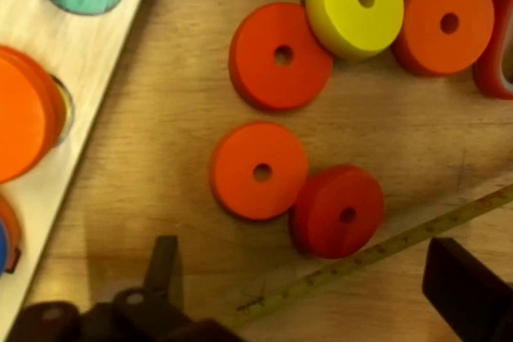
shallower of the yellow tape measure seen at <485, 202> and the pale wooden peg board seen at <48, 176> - the pale wooden peg board
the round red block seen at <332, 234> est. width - 33 millimeters
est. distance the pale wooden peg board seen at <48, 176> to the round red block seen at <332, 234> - 102 millimeters
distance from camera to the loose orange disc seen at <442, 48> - 168 millimeters
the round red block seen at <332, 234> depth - 171 millimeters
